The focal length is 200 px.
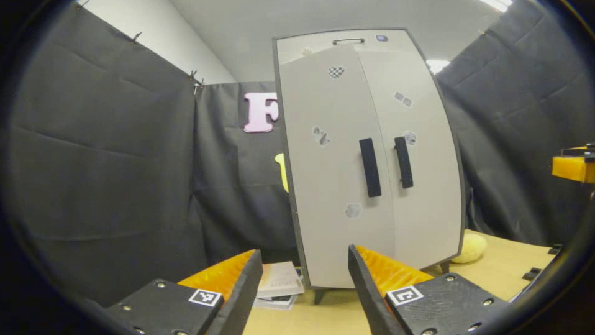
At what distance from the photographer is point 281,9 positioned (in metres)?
1.55

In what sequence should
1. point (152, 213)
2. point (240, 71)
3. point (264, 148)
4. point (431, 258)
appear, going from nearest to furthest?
point (431, 258)
point (152, 213)
point (264, 148)
point (240, 71)

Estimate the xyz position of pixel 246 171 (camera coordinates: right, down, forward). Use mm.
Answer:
(-291, 31, 1102)

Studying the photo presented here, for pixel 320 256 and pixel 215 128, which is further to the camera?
pixel 215 128

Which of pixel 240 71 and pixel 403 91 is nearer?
pixel 403 91

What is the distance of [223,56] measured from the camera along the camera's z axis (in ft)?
7.63

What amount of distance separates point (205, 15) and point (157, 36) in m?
0.84

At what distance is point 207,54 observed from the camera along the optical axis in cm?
192.8

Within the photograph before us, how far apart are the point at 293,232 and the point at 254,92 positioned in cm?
104.1

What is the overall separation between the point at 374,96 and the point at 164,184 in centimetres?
102.0

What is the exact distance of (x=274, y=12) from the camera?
1599 millimetres

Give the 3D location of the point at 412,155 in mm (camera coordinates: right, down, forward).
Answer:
(333, -32, 509)

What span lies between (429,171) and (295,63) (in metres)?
0.61

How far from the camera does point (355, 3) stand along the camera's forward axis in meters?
1.40

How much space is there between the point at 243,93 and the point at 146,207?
1.01m

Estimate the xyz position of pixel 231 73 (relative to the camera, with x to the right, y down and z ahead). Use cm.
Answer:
(-109.7, -171.2, 277.3)

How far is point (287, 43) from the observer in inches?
25.24

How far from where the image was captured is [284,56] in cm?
63.6

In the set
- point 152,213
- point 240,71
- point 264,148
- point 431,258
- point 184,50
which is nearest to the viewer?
point 431,258

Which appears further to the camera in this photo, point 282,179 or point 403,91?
point 282,179

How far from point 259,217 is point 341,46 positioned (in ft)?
3.30

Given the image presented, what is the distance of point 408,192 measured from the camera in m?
0.51

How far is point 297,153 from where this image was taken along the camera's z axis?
592 mm
